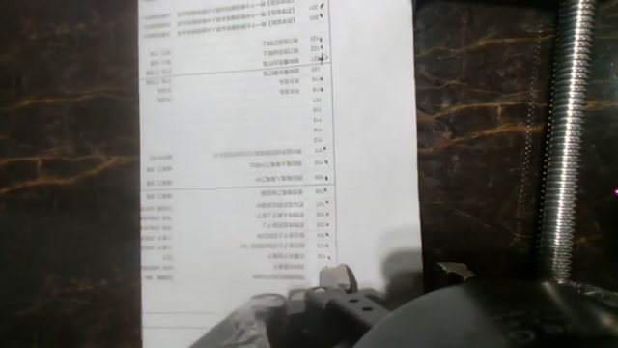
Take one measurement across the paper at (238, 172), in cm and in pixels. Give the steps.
Actual size ≈ 15.0 cm
Endpoints: (141, 174), (416, 170)
Size in the image = √((416 − 141)² + (174 − 170)²) = 275 px
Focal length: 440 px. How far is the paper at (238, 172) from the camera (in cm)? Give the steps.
Depth = focal length × actual size ÷ size in the image = 440 × 15.0 ÷ 275 = 24.0 cm
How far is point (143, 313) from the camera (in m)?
0.24
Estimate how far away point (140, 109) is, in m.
0.25
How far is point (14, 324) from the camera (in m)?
0.25
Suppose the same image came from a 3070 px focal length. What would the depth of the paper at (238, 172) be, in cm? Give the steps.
Depth = focal length × actual size ÷ size in the image = 3070 × 15.0 ÷ 275 = 167.5 cm
